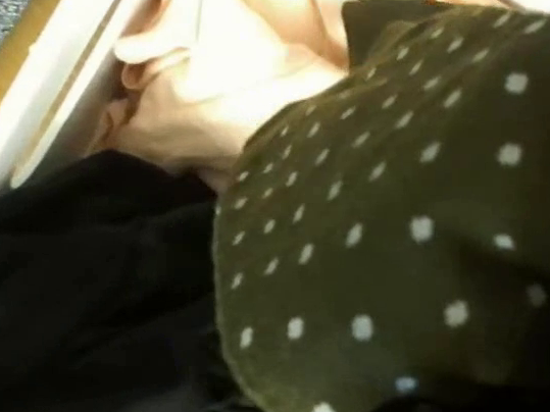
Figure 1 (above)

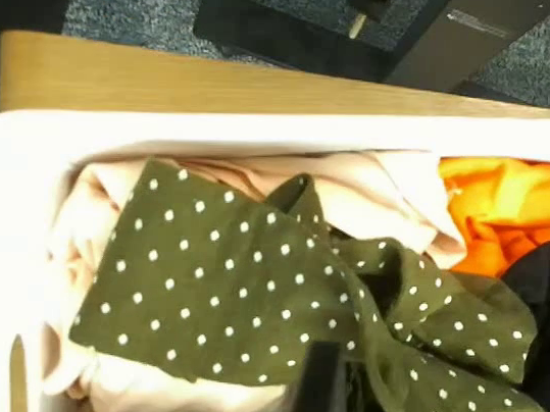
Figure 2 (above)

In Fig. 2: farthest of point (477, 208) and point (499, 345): point (477, 208)
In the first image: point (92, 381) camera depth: 10.2 inches
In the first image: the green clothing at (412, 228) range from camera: 4.7 inches
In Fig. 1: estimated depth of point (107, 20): 11.5 inches
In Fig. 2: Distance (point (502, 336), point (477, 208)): 3.3 inches
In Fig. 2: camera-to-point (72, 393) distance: 15.9 inches
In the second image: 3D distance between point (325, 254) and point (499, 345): 4.1 inches
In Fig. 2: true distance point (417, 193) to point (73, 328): 7.2 inches
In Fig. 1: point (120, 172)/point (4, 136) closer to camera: point (4, 136)
